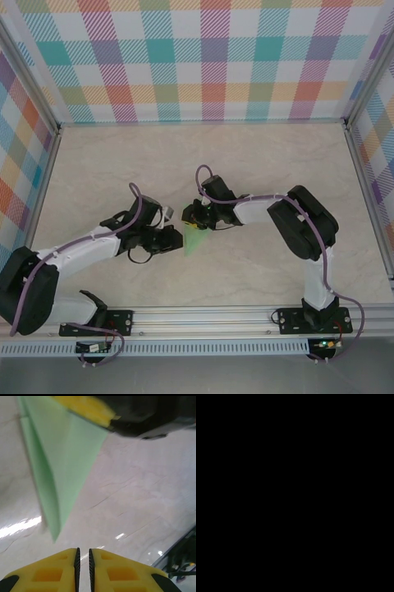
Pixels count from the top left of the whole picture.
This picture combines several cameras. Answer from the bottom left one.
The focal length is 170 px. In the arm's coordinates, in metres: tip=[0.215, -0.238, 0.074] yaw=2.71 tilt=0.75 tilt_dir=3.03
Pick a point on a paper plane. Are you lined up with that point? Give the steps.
Paper plane: pixel (63, 453)
Where the gripper would land if lowered straight down: (34, 524)
Error right in the picture ≈ 0.029 m
Error up in the picture ≈ 0.055 m
Picture right, in the arm's axes = (cos(yaw), sin(yaw)) = (cos(2.71), sin(2.71)) = (-0.908, 0.418)
Picture up, in the arm's axes = (-sin(yaw), cos(yaw)) = (-0.418, -0.908)
Move = error right × picture right + error up × picture up = 0.029 × (-0.908, 0.418) + 0.055 × (-0.418, -0.908) = (-0.049, -0.038) m
Target = tip + move = (0.215, -0.238) + (-0.049, -0.038) = (0.166, -0.276) m
Distance to move = √((-0.049)² + (-0.038)²) = 0.062 m
Lined up (within 0.02 m)? 0.062 ≥ 0.02, so no
